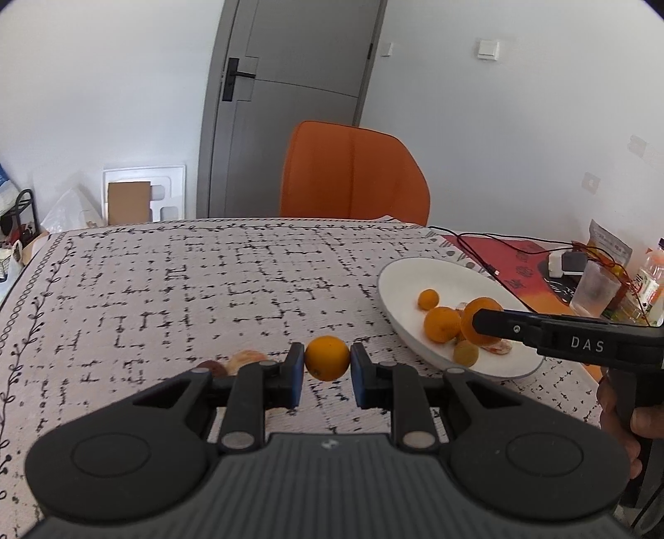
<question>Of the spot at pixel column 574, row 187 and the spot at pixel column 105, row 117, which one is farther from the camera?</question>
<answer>The spot at pixel column 105, row 117</answer>
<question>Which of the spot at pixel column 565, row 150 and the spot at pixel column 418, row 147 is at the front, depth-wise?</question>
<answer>The spot at pixel column 565, row 150</answer>
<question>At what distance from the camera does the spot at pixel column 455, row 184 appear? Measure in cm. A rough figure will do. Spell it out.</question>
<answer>One hundred thirteen centimetres</answer>
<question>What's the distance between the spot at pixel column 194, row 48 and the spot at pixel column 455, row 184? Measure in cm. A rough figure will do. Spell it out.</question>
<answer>One hundred thirty-nine centimetres</answer>
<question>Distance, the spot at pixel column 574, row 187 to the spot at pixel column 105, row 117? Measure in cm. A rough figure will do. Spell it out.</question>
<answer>One hundred ninety-seven centimetres</answer>
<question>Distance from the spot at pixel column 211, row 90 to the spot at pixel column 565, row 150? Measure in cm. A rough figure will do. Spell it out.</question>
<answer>One hundred fifty-three centimetres</answer>
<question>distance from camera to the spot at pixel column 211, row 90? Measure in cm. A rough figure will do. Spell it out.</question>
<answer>One hundred twenty-six centimetres</answer>
